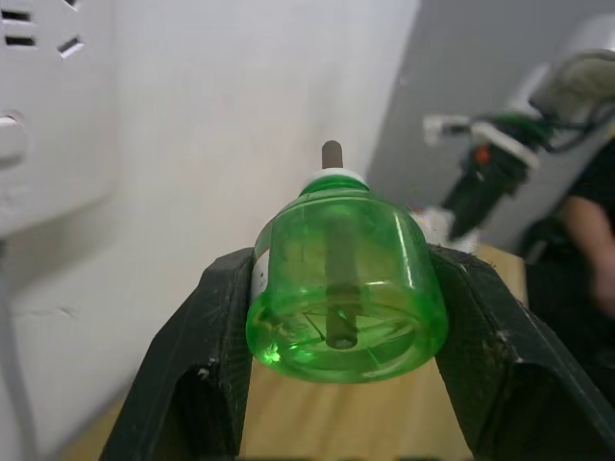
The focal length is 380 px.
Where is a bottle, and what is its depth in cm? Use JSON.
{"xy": [347, 304], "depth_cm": 7.0}
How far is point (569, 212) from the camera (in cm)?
87.1
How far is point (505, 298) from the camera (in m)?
0.068
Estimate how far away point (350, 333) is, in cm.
7.7
